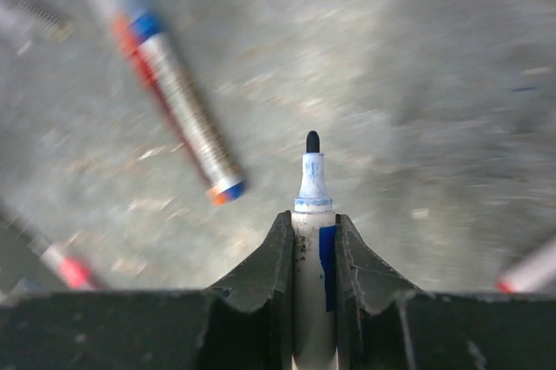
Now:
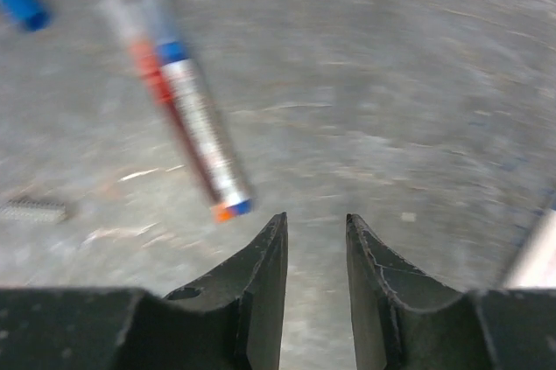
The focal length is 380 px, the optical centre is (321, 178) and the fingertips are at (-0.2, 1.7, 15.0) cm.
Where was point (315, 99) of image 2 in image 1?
[297, 69]
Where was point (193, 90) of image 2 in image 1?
[169, 69]
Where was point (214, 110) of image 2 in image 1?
[193, 88]
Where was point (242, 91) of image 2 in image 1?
[220, 63]
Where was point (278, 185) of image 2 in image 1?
[269, 167]
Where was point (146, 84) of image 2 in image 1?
[132, 66]
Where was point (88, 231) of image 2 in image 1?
[128, 201]
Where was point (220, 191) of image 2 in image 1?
[209, 177]
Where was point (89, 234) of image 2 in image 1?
[130, 204]
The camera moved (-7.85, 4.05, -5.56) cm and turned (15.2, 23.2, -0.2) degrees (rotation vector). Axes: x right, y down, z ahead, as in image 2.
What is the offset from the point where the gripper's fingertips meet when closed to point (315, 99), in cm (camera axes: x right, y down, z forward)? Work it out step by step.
Same point in image 1: (297, 69)
Lens distortion: small
Without the rotation = (297, 69) rotated by (-15.2, -23.2, 0.2) degrees = (133, 167)
Shift in x = 133 - 315 = -182 px
Pixels from centre = 133 - 321 = -188 px
Depth = (focal length * move right - pixels from centre * move ahead) / shift = (380 * (-7.85) - (-188) * (-5.56)) / (-182) = (-2983 - 1045.28) / (-182) = -4028.28 / (-182) = 22.1 cm
Right of the camera = (x - centre x) * depth / focal length = (315 - 321) * 22.1 / 380 = -0.3 cm
Down from the camera = (y - centre y) * depth / focal length = (99 - 178) * 22.1 / 380 = -4.6 cm
From the fingertips = (right, down, depth) - fingertips = (-0.3, -4.6, 22.1) - (-0.2, 1.7, 15.0) = (-0.1, -6.3, 7.1) cm
Between the fingers? no
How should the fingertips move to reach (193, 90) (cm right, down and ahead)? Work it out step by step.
Same point in image 1: (169, 69)
Lens distortion: small
Without the rotation = (169, 69) rotated by (-15.2, -23.2, 0.2) degrees = (-44, 157)
Shift in x = -44 - 193 = -237 px
Pixels from centre = -44 - 321 = -365 px
Depth = (focal length * move right - pixels from centre * move ahead) / shift = (380 * (-7.85) - (-365) * (-5.56)) / (-237) = (-2983 - 2029.4) / (-237) = -5012.4 / (-237) = 21.1 cm
Right of the camera = (x - centre x) * depth / focal length = (193 - 321) * 21.1 / 380 = -7.1 cm
Down from the camera = (y - centre y) * depth / focal length = (90 - 178) * 21.1 / 380 = -4.9 cm
From the fingertips = (right, down, depth) - fingertips = (-7.1, -4.9, 21.1) - (-0.2, 1.7, 15.0) = (-6.9, -6.6, 6.1) cm
Between the fingers? no
